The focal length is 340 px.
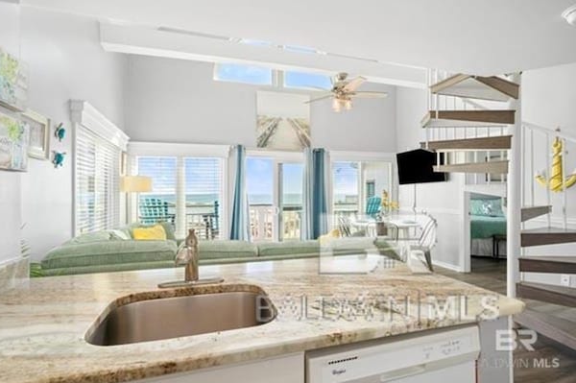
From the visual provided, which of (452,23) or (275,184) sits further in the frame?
(275,184)

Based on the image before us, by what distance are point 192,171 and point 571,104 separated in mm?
5609

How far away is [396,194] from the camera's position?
756 cm

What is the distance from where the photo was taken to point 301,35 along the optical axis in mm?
1975

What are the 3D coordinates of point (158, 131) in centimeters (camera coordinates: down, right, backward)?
(-111, -237, -616)

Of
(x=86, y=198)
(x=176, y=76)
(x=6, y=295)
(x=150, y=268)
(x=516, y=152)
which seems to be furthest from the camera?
(x=176, y=76)

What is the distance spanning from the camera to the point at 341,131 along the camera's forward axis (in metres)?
7.27

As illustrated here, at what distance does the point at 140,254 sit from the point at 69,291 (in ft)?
3.87

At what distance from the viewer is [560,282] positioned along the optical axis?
393 cm

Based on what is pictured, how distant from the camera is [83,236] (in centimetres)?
318

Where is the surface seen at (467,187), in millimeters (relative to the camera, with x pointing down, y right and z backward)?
(-63, 2835, -5385)

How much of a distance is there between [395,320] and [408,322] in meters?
0.04

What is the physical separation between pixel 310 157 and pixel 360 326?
19.5 ft

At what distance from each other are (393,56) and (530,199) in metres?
3.18

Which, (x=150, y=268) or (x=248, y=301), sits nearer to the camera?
(x=248, y=301)

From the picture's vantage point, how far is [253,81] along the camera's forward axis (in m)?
6.72

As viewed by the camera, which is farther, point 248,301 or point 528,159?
point 528,159

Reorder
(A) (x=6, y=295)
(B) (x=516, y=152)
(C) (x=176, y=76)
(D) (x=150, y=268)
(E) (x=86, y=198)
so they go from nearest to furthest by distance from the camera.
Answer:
1. (A) (x=6, y=295)
2. (D) (x=150, y=268)
3. (B) (x=516, y=152)
4. (E) (x=86, y=198)
5. (C) (x=176, y=76)

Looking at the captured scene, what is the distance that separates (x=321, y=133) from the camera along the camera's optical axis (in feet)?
23.4

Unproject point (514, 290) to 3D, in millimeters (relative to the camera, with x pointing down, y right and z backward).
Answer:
(914, 2091, -3159)

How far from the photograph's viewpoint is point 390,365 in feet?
3.42

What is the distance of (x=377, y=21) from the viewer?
1761 mm

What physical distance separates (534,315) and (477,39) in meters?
2.56
